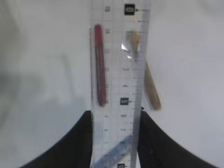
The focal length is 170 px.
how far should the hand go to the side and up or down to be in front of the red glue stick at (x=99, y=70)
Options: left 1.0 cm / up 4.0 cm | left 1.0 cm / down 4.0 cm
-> left 1.0 cm / up 4.0 cm
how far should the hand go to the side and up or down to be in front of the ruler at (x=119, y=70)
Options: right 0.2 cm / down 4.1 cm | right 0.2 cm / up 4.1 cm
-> right 0.2 cm / up 4.1 cm
